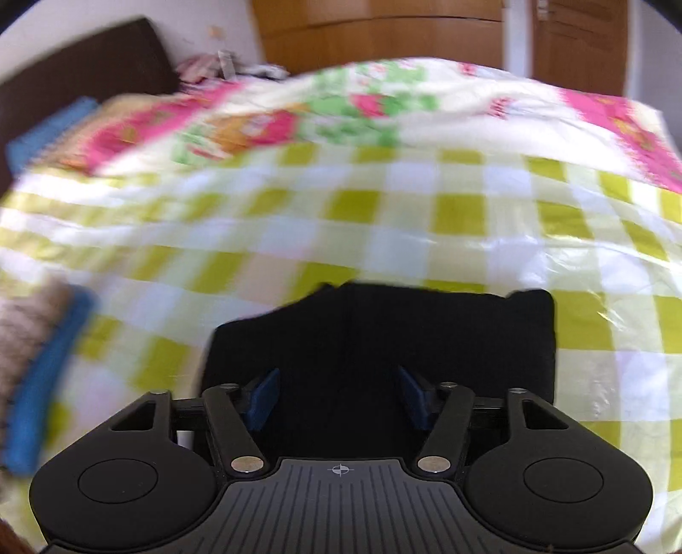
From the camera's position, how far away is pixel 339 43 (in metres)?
1.592

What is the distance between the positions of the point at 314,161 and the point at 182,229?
200 millimetres

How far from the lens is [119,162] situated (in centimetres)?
55.4

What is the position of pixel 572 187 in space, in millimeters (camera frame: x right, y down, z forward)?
(273, -128, 288)

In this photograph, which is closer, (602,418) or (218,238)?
(602,418)

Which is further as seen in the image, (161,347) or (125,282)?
(125,282)

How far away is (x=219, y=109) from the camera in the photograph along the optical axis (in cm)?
79.8

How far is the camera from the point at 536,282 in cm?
23.4

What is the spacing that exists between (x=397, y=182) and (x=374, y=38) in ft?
6.235

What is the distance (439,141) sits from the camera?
37.5 centimetres

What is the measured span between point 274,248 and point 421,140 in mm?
248

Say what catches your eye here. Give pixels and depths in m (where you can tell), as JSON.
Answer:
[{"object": "dark headboard", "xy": [85, 73]}, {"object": "folded striped cloth", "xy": [21, 337]}, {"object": "floral quilt", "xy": [341, 107], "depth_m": 0.580}]

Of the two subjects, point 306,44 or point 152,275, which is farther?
point 306,44

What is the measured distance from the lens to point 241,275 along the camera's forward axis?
0.297 metres

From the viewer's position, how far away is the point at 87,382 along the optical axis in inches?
9.26

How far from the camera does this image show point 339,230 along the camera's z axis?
31.6cm

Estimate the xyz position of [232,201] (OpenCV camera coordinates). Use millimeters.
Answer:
(-146, -125, 391)

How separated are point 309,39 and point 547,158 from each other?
206.9 centimetres
